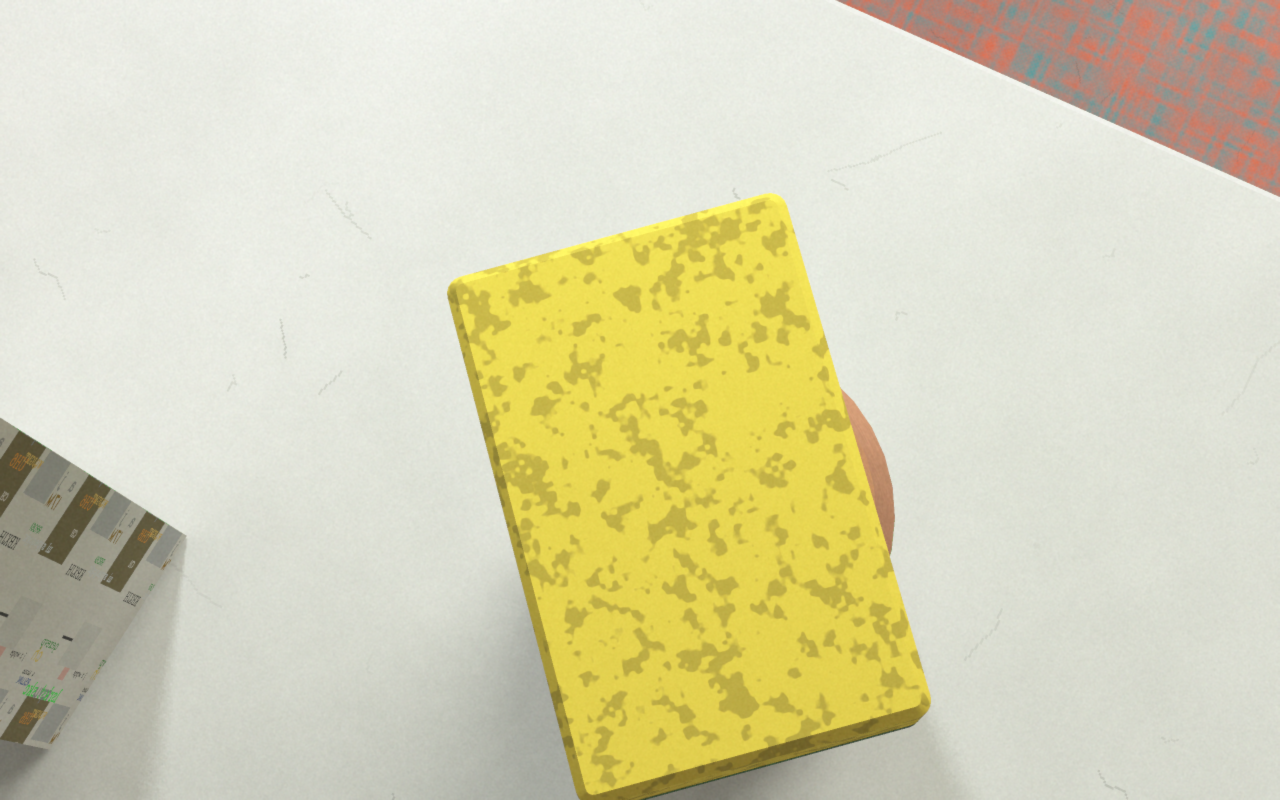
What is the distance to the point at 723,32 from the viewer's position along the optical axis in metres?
0.66

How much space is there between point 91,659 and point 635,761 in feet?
0.72

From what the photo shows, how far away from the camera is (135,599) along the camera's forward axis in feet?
2.05

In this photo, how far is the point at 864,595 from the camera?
45.1cm

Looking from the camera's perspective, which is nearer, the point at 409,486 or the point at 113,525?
the point at 113,525

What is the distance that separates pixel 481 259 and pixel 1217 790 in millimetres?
236

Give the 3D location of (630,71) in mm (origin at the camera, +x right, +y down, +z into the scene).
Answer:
(-3, -89, 657)

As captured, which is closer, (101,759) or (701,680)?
(701,680)

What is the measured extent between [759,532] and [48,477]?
0.16 metres

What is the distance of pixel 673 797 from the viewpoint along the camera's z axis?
61.7cm

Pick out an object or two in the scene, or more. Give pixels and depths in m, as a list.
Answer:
- sponge [686, 502]: 0.456 m

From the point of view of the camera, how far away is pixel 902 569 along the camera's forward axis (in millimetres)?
626

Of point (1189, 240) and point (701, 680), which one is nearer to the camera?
point (701, 680)

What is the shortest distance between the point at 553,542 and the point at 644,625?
0.077 feet

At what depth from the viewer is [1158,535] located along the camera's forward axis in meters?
0.62

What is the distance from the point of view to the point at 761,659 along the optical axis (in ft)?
1.47

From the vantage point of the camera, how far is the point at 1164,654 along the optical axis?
0.62 m

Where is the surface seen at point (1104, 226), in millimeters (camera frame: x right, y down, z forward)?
(124, -46, 642)
